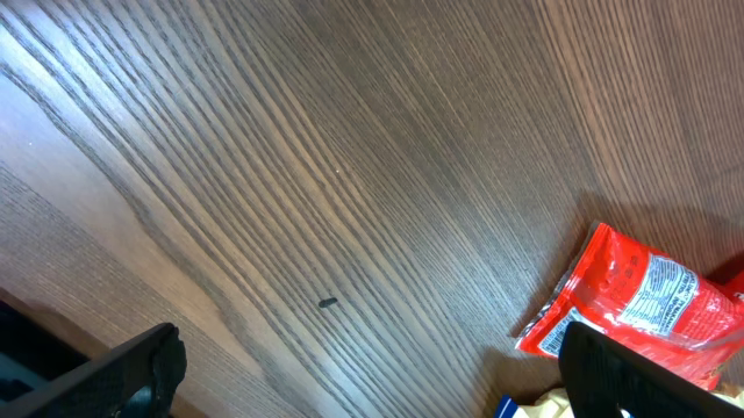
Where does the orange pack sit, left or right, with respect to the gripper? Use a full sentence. To bring the tool in line with the orange pack, nudge it right.
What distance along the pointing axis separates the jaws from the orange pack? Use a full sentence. Along the gripper's pointing direction, the orange pack lies ahead of the fingertips by 121 mm.
